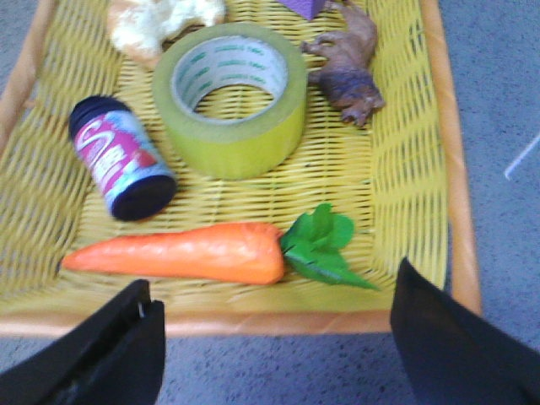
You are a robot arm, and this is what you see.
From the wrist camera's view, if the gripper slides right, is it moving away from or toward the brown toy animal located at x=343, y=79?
toward
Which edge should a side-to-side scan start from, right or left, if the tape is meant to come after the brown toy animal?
right
